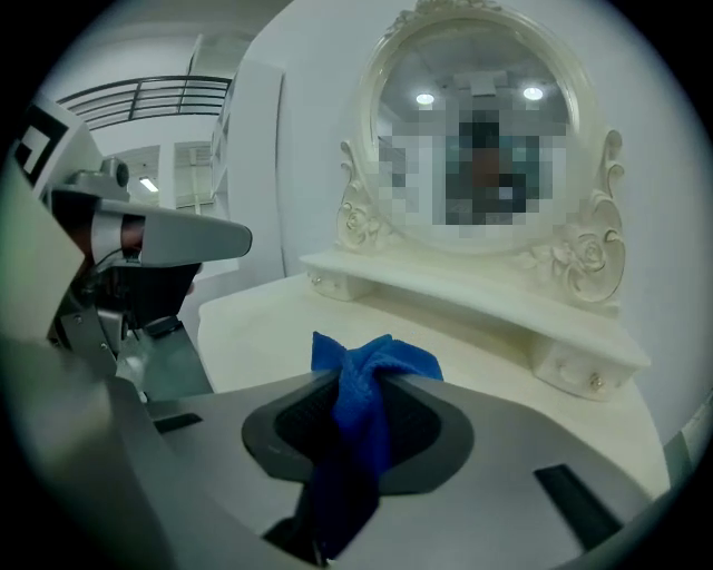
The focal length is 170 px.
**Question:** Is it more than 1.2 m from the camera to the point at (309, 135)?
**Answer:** Nope.

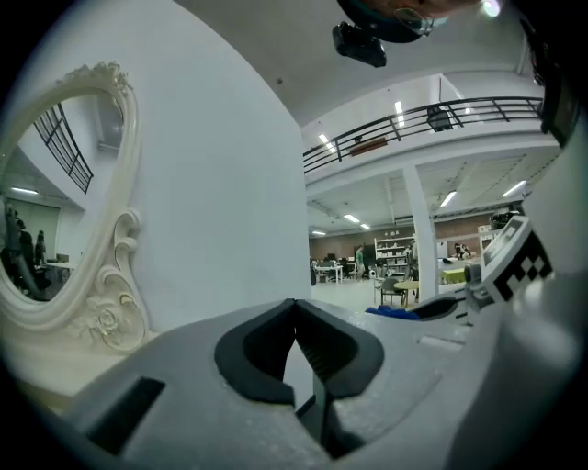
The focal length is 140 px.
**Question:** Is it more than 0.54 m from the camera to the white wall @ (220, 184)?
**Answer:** Nope.

